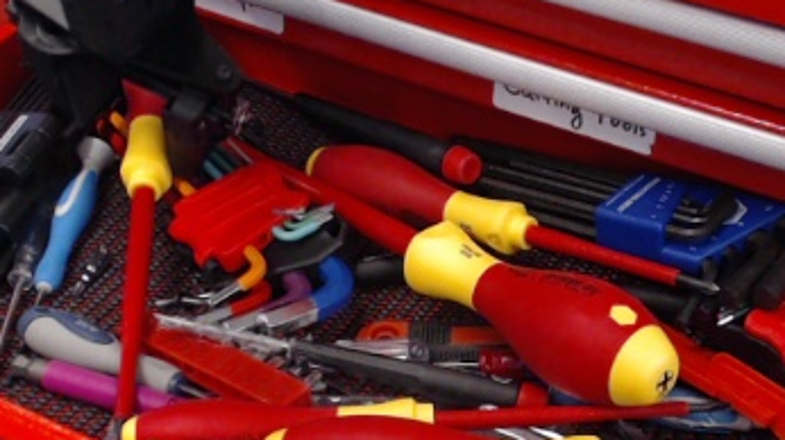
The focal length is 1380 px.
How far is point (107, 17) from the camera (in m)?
0.48
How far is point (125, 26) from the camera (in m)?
0.48
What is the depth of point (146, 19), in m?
0.49
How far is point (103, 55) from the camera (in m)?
0.50
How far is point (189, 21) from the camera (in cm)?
50.5
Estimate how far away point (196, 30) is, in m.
0.50
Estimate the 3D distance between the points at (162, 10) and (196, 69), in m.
0.03
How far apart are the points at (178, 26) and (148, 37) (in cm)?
1.2
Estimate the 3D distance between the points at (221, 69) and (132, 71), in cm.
4.2
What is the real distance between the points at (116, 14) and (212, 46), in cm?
3.8
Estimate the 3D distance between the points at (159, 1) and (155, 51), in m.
0.02
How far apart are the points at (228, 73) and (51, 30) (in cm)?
7.8
